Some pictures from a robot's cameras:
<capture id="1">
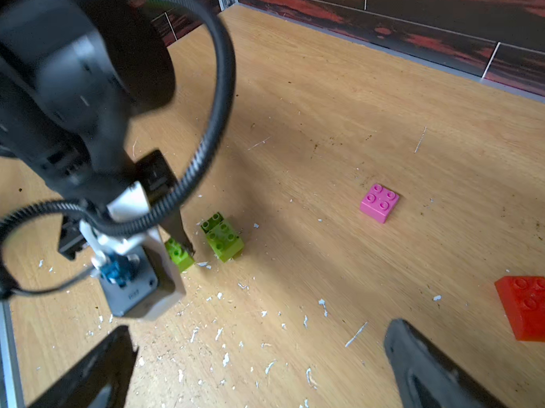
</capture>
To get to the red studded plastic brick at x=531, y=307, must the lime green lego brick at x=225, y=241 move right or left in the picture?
right
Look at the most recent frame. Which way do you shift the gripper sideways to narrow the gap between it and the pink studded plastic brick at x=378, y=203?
right
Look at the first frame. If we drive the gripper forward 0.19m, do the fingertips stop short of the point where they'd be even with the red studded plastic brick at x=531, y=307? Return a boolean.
false
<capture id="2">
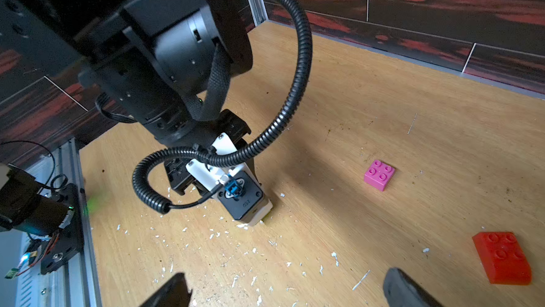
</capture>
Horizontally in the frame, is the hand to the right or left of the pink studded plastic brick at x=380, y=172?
left
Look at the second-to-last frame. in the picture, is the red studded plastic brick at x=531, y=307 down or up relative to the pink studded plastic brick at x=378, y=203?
down
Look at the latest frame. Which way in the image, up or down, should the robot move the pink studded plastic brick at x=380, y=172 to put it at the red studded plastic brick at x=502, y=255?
down
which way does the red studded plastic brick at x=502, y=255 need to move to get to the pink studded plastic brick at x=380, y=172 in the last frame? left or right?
left
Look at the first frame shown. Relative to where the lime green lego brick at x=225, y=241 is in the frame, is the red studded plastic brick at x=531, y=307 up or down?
down
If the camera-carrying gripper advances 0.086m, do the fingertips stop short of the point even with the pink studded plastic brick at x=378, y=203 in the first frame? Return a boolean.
true
